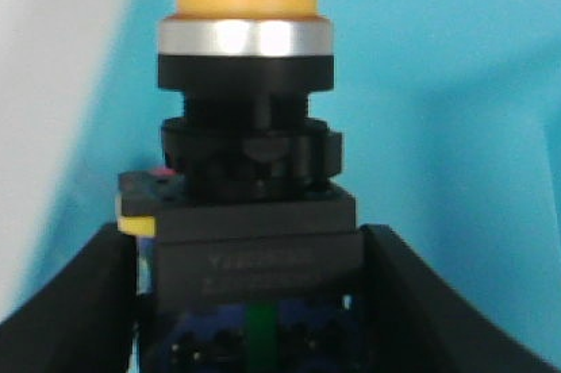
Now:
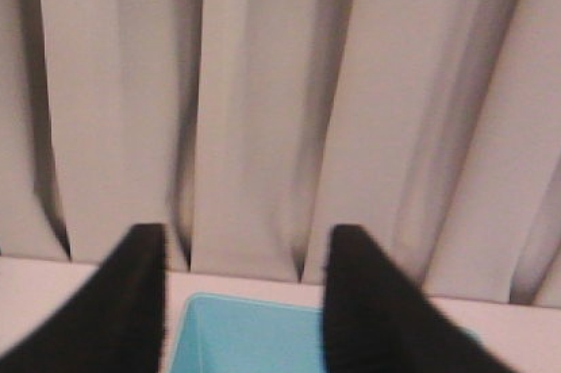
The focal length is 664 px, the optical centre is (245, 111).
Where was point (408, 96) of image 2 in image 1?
out of view
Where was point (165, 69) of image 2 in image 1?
out of view
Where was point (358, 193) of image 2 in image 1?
out of view
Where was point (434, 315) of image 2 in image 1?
on the gripper
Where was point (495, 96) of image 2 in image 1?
out of view
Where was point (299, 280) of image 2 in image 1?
out of view
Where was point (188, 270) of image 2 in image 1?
out of view
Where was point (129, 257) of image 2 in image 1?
on the gripper
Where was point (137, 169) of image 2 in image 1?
out of view
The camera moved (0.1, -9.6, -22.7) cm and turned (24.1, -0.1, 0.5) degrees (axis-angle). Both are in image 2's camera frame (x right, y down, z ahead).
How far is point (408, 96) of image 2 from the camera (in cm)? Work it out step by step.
Match in image 1: out of view, so can't triangulate
Estimated depth ≈ 52.6 cm
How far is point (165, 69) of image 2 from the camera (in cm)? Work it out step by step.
Match in image 1: out of view, so can't triangulate
Estimated depth ≈ 54.8 cm
